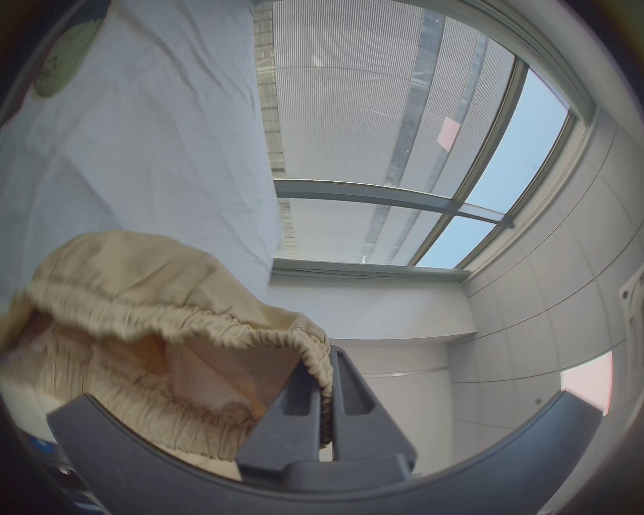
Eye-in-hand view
Q: I need to know if the surface at (269, 185) is closer than 2 m to the camera.
A: yes
Q: What's the distance from my viewpoint to the surface at (455, 287)? A rough figure will do.
A: Roughly 2.1 m.
Q: Find the distance between the surface at (444, 355) and the camera. A rough figure will do.
A: Looks like 2.1 m.
